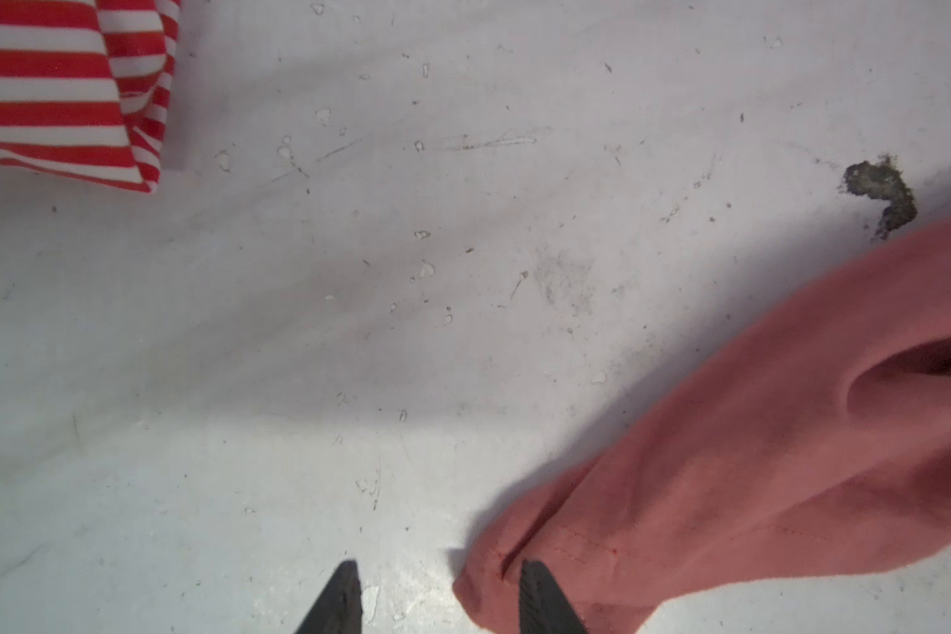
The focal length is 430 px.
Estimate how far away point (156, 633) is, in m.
0.14
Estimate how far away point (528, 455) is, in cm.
15.0
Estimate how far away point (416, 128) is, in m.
0.14
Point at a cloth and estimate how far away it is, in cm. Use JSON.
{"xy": [874, 426], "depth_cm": 11.4}
